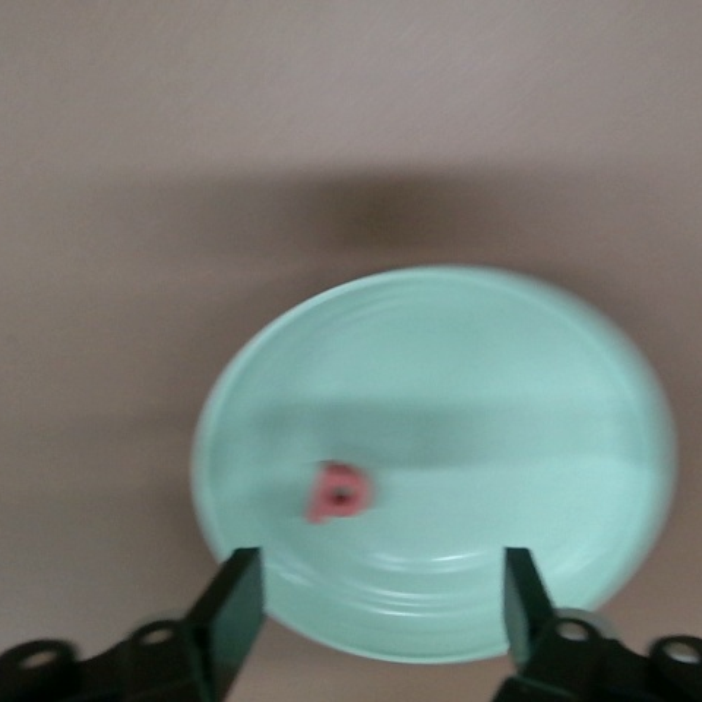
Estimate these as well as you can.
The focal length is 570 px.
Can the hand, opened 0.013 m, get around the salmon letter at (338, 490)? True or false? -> false
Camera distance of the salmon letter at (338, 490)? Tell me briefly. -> Along the camera's viewing axis, the salmon letter at (338, 490) is 10.2 in out.
